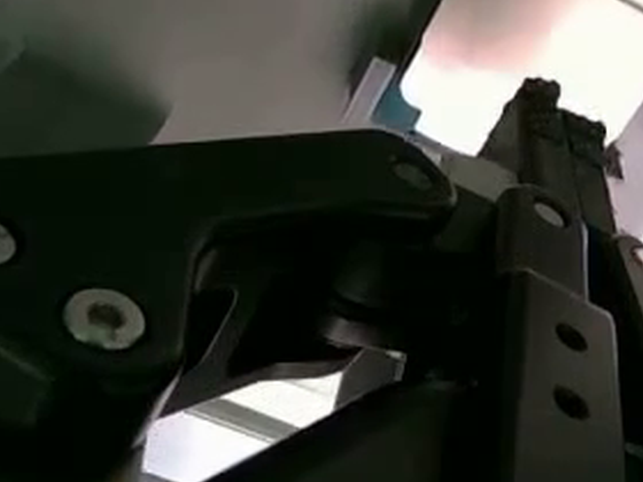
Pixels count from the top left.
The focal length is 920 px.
Operator: How long would a straight line from the spot at pixel (33, 207) to the spot at pixel (513, 471) be, in millimeters?
Robot: 48 millimetres
Operator: The spot at pixel (228, 37) is how far from the spot at pixel (173, 95), in millimeters?
Robot: 19 millimetres
Operator: What's the depth of the spot at pixel (33, 207) in this frame, in millimeters?
Robot: 86 millimetres
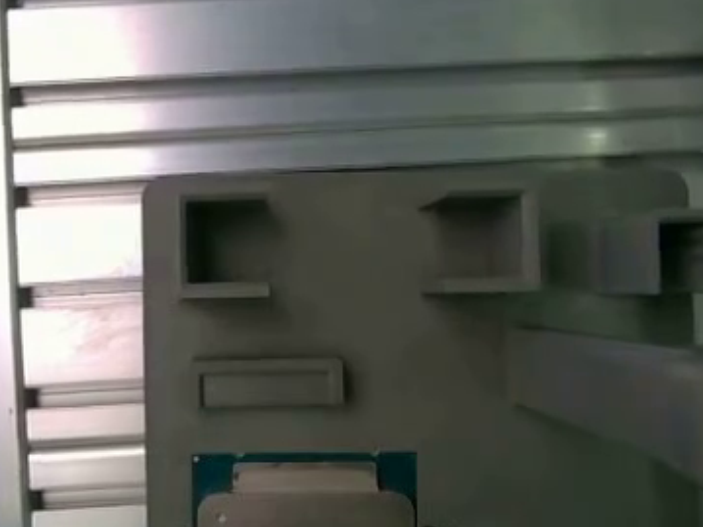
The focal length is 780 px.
Operator: How long would a straight line from the spot at pixel (639, 508) to the spot at pixel (161, 304) be, in millimeters?
Robot: 206 millimetres
Operator: The spot at pixel (141, 288) is how far from the spot at pixel (14, 271), in millimeters?
Robot: 51 millimetres
Operator: What's the depth of the spot at pixel (14, 271) in this frame, in millimeters?
Robot: 295 millimetres
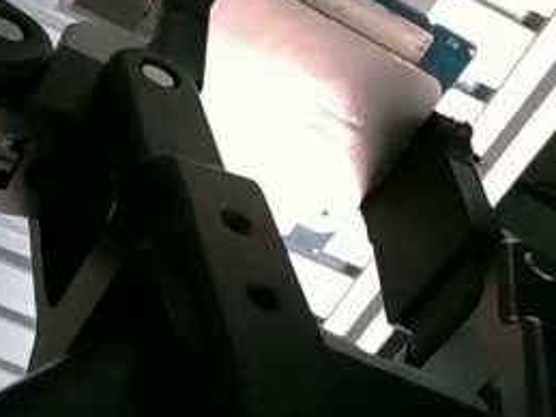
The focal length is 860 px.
Operator: How long would a straight line from the spot at pixel (531, 121) to the spot at pixel (320, 220) be, in millimeters?
Robot: 268 millimetres
Operator: The spot at pixel (494, 329) is how far from the spot at pixel (170, 327), in millimeters?
Robot: 47 millimetres
Operator: What's the depth of the spot at pixel (531, 121) in this frame, in millimeters?
Robot: 402 millimetres
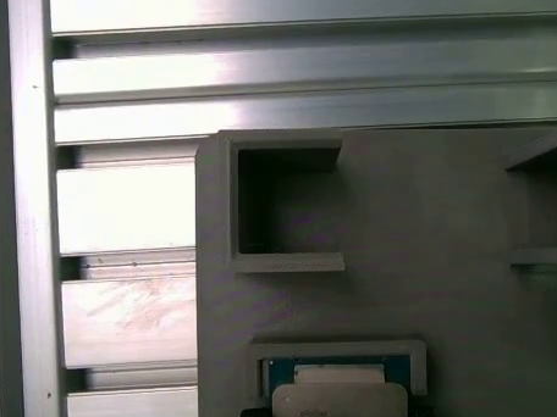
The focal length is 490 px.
Operator: How long would a straight line from the spot at pixel (17, 368) to the spot at pixel (132, 29) be, in millimeters?
Robot: 129 millimetres
Operator: The spot at pixel (198, 350) is how far from the spot at pixel (546, 173), in millimeters?
Robot: 136 millimetres
Operator: What's the depth of the spot at pixel (132, 29) in this frame, in millimeters?
Robot: 183 millimetres
